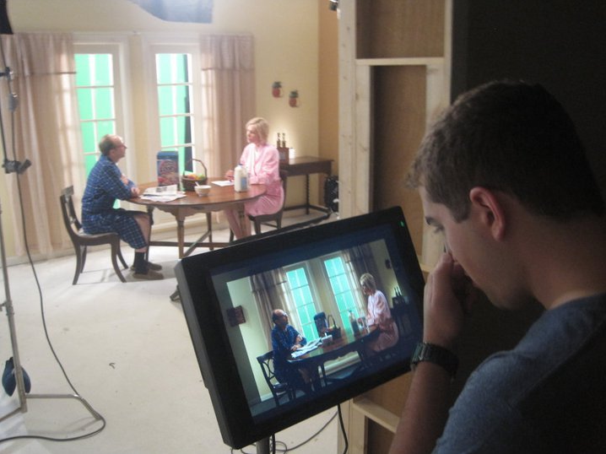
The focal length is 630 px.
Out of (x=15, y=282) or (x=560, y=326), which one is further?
(x=15, y=282)

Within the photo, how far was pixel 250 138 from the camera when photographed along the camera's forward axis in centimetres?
589

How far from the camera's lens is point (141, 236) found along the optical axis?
17.5ft

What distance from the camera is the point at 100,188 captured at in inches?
204

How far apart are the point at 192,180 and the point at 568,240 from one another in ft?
15.6

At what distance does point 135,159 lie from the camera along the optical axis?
250 inches

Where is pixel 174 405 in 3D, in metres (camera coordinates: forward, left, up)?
(3.41, 0.69, -0.96)

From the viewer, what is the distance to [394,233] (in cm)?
141

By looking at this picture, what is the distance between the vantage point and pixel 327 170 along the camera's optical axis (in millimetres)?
7402

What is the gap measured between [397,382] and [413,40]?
3.31ft

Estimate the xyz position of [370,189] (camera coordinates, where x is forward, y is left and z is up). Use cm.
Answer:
(189, -20, 11)

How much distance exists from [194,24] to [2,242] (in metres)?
4.04

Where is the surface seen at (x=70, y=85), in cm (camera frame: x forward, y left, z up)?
(575, 211, 128)

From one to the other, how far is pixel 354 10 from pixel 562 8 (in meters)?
0.54

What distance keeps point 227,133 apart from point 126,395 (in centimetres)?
379

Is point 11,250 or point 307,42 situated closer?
point 11,250

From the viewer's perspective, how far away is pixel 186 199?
514 centimetres

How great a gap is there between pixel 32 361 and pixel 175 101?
11.4 ft

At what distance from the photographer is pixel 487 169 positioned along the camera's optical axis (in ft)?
2.96

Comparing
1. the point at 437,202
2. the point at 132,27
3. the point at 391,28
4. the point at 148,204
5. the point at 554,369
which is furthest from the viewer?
the point at 132,27

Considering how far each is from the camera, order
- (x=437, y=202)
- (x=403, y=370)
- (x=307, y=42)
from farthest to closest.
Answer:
(x=307, y=42) → (x=403, y=370) → (x=437, y=202)

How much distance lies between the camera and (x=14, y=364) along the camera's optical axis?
126 inches

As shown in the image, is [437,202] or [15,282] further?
[15,282]
